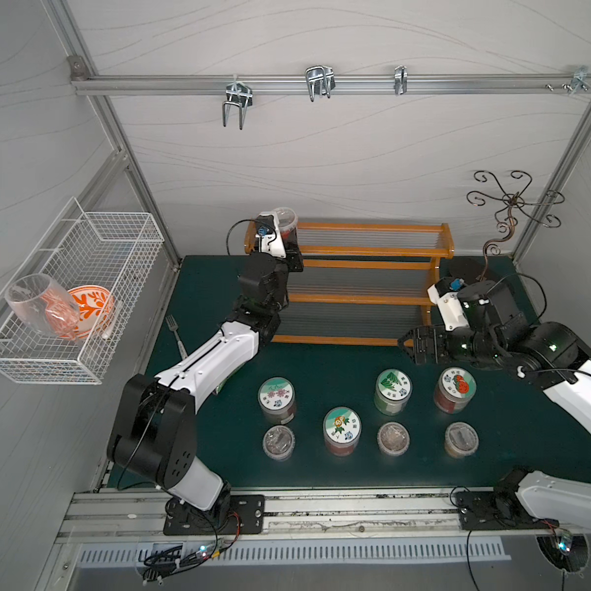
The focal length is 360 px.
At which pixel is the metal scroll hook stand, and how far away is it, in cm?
(515, 204), 93.0 cm
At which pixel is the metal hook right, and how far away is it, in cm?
(580, 80), 78.9 cm
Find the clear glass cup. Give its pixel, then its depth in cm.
(36, 299), 48.8 cm
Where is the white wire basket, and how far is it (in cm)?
(58, 319), 56.7 cm
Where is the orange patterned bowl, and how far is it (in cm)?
(96, 304), 69.2 cm
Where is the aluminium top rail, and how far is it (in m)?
(82, 83), 0.790 m
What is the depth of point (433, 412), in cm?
90.7
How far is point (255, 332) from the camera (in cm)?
61.3
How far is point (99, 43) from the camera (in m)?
0.787
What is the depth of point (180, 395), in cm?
45.6
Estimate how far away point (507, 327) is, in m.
0.500
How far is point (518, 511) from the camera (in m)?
0.655
